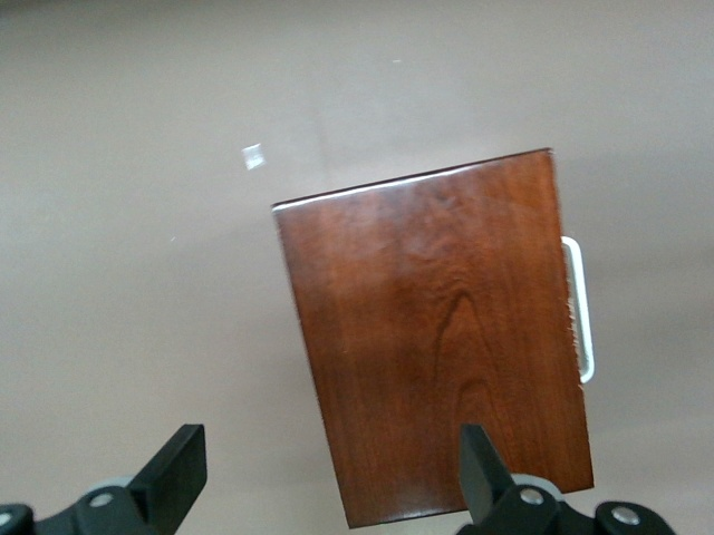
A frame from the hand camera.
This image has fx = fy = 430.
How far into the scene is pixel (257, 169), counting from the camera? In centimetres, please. 59.8 centimetres.
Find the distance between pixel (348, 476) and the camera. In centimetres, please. 43.7 centimetres.
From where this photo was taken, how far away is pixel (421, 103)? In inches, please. 22.7 inches.
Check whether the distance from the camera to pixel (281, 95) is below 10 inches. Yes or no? No.
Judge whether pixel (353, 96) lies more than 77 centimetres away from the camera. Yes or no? No.
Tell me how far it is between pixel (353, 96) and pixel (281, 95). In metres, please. 0.096 metres.
